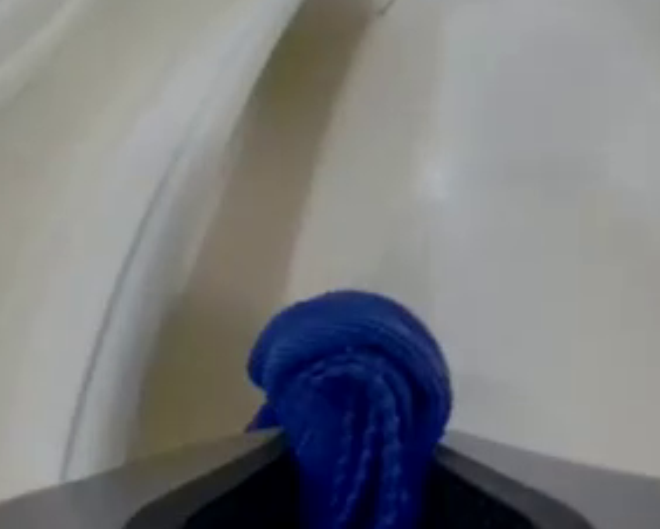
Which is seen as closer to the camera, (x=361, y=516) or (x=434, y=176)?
(x=361, y=516)

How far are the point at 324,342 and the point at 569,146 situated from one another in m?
0.14

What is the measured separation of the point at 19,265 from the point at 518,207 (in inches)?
8.76

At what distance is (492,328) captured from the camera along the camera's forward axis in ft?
0.41

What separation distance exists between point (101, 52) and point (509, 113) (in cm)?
23.2

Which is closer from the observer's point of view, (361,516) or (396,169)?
(361,516)

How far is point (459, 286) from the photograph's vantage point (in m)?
0.14

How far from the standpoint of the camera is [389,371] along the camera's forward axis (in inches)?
3.46

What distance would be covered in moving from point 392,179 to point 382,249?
1.67 inches

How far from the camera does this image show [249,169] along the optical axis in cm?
24.1

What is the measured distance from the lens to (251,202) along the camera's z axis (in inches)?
8.72

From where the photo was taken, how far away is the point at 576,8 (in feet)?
0.58

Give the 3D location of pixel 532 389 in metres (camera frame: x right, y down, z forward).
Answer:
(0.069, 0.043, 0.107)

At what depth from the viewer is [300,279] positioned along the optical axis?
0.17 m

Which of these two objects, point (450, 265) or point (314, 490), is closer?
point (314, 490)

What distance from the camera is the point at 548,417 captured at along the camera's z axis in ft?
0.33

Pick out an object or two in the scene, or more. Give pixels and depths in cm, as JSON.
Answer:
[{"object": "bunched blue cloth", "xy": [352, 431], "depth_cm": 8.7}]

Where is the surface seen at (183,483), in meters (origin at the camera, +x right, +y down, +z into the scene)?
(-0.034, 0.051, 0.072)
